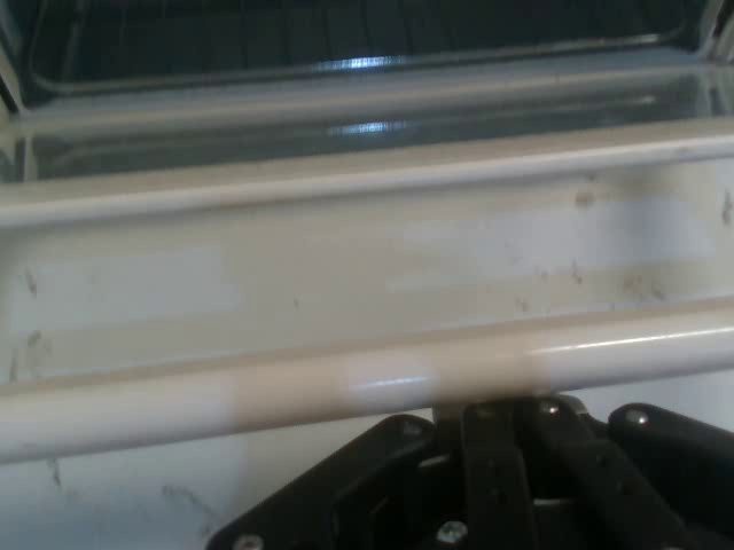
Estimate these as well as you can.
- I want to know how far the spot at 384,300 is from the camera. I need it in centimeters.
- Measured from the camera, the spot at 384,300 is 35.3 cm away.
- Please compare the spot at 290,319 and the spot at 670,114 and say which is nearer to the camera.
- Of the spot at 670,114 and the spot at 290,319, the one nearer the lens is the spot at 290,319.
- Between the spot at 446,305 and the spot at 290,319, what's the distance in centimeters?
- The vector from the spot at 446,305 to the spot at 290,319 has a length of 7.9 cm.
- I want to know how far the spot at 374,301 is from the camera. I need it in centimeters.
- From the lens, the spot at 374,301 is about 35.3 cm away.
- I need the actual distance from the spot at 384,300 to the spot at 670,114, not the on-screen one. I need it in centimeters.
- The distance separating the spot at 384,300 and the spot at 670,114 is roughly 21.5 cm.
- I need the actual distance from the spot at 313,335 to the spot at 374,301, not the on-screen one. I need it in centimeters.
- The spot at 313,335 and the spot at 374,301 are 3.6 cm apart.
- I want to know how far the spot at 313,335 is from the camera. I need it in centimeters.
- The spot at 313,335 lies at roughly 34.1 cm from the camera.
